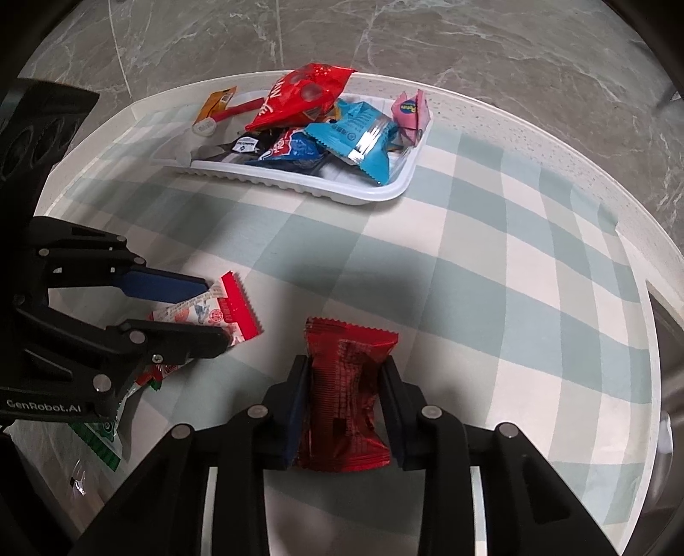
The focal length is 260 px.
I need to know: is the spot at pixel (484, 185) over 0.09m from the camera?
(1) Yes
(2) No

(1) Yes

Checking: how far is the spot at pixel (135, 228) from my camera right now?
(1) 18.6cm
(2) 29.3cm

(1) 18.6cm

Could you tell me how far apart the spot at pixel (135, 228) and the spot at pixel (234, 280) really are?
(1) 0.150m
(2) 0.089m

(1) 0.150m

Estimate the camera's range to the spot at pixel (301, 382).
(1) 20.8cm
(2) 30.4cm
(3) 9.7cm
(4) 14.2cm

(3) 9.7cm

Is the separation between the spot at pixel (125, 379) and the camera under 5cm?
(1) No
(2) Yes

(1) No

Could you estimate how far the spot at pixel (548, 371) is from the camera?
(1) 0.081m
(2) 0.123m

(2) 0.123m

